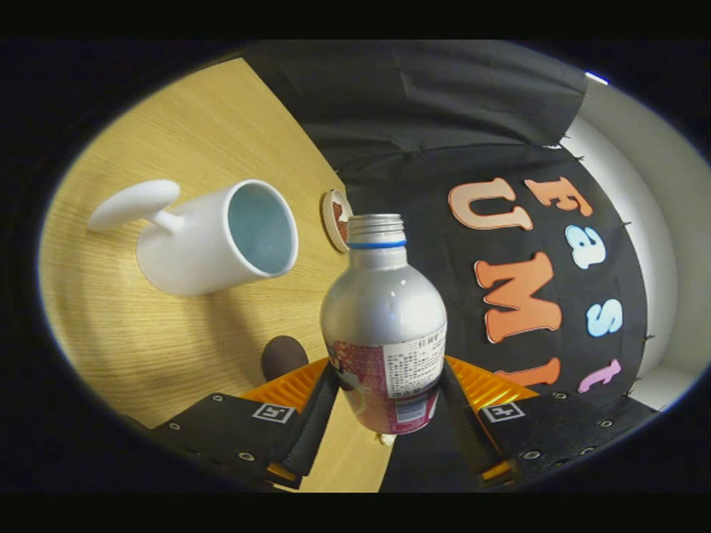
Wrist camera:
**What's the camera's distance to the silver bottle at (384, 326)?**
About 0.095 meters.

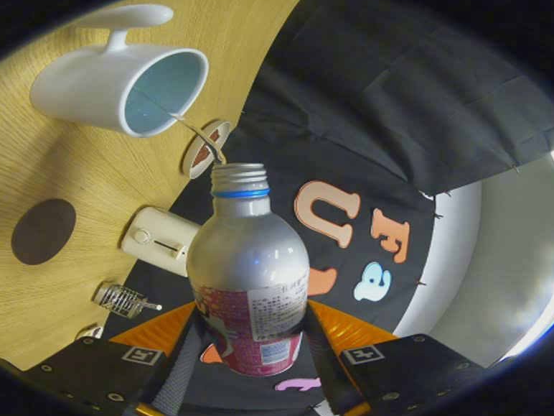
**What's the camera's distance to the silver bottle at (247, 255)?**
About 0.096 meters.

